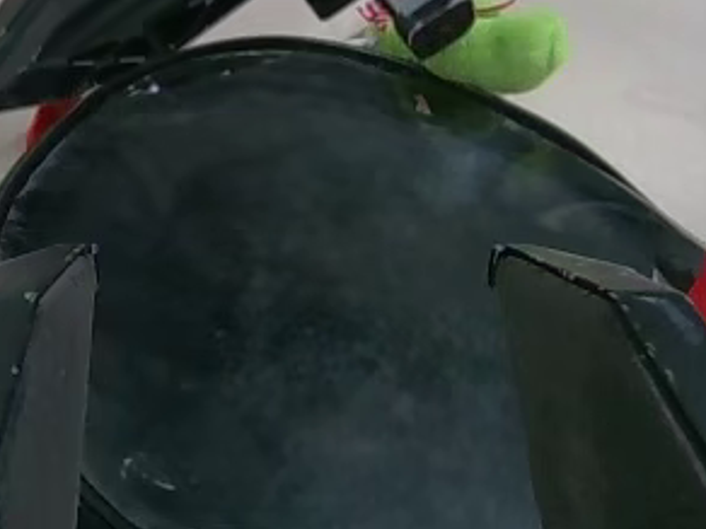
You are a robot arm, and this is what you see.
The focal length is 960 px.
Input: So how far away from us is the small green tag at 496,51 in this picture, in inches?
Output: About 11.5 inches.
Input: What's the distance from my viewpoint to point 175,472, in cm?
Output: About 18.7 centimetres.
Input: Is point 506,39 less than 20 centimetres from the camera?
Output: No.
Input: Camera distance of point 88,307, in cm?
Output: About 9.5 centimetres.
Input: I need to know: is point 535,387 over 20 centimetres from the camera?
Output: No.
